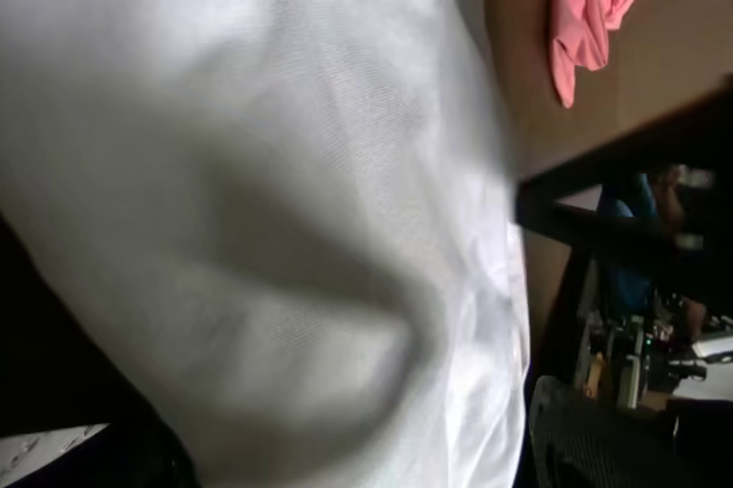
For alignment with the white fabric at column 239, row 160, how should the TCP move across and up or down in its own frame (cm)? 2.6cm to the left, 4.5cm up
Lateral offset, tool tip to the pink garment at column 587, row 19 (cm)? 17.0cm to the right
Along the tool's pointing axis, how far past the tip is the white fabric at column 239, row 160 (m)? 0.028m
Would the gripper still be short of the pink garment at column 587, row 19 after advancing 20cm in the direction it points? yes
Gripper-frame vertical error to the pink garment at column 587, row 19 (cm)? 8.0cm up
